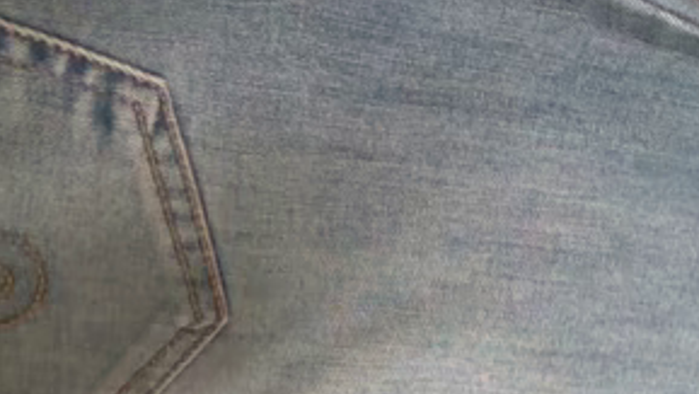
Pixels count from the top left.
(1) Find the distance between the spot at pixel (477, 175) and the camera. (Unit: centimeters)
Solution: 20.4cm or so.
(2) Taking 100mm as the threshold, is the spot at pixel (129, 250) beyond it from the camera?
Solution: yep
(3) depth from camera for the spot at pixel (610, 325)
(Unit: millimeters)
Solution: 224mm, roughly.
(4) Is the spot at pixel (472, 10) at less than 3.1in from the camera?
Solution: nope
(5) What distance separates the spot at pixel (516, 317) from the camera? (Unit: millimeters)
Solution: Somewhere near 217mm.
